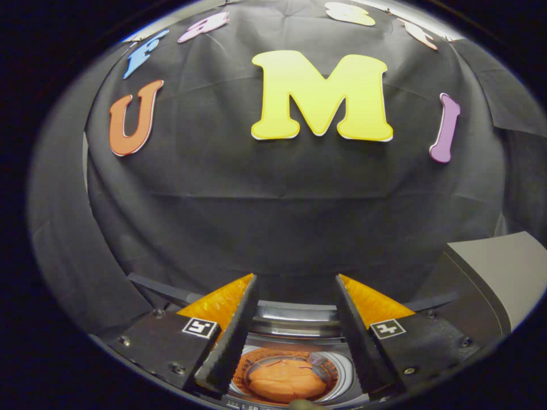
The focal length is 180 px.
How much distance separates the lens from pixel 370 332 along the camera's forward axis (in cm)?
5.7

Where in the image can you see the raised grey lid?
[501, 273]

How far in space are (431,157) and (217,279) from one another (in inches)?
28.44

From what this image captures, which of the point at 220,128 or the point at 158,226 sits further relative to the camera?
the point at 158,226

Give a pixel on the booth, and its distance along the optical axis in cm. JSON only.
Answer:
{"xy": [295, 199], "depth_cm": 40.5}

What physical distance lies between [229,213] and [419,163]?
49.9cm

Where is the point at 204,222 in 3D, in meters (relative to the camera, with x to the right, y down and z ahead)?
(-0.178, 0.052, 0.448)

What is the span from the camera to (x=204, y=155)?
38.9cm

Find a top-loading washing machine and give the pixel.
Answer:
(295, 319)

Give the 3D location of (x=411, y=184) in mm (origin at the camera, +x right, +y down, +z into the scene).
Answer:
(346, -63, 366)

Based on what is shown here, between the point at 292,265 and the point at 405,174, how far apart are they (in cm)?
39.8

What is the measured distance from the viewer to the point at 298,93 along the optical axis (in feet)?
1.019

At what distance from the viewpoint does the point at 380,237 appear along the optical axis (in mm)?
419

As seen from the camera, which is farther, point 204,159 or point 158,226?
point 158,226

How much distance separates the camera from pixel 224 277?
483 millimetres

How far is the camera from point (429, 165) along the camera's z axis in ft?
1.117

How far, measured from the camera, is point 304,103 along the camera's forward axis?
12.51 inches

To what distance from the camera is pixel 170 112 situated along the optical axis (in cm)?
35.2

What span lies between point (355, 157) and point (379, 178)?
0.083m

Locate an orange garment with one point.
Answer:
(287, 380)

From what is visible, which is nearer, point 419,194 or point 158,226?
point 419,194
